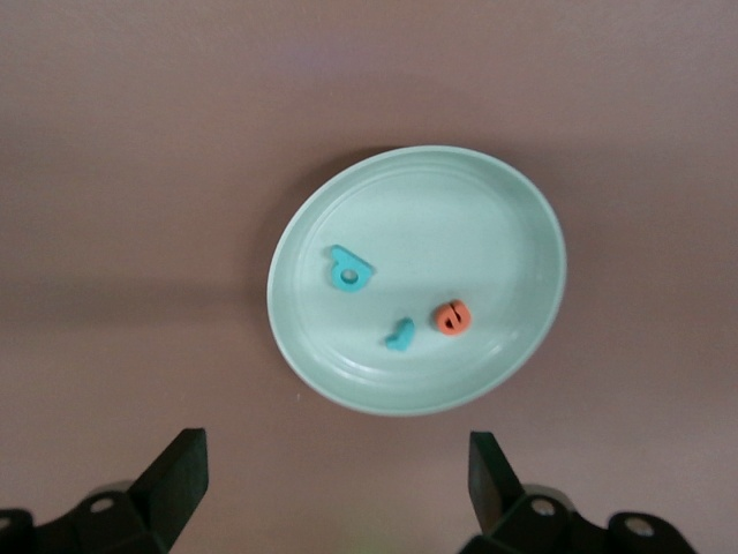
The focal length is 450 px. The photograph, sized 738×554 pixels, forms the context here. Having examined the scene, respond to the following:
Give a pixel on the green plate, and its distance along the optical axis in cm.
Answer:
(507, 231), 30.3 cm

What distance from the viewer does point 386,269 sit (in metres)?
0.31

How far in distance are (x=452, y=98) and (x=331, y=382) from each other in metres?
0.21

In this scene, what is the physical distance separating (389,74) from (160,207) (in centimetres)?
16.1

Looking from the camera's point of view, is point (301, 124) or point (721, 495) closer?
point (301, 124)

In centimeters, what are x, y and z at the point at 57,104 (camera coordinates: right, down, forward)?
(-17.5, -9.7, 24.6)

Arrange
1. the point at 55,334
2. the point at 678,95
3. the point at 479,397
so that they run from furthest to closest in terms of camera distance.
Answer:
the point at 479,397, the point at 55,334, the point at 678,95

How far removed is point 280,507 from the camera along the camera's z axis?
0.40 m

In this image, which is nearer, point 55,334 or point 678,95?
point 678,95

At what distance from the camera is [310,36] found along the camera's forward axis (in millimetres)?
245

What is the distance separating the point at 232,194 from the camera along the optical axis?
27.8 cm

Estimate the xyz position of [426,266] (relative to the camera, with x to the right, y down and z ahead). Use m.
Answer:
(0.038, -0.009, 0.310)

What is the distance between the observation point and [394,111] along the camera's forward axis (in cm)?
26.7

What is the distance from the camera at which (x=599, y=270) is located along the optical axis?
33.2 cm

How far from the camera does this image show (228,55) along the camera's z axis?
0.24 meters

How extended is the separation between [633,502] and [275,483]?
0.37 metres

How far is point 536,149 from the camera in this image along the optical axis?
28.8 cm

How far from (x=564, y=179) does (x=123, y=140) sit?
10.91 inches
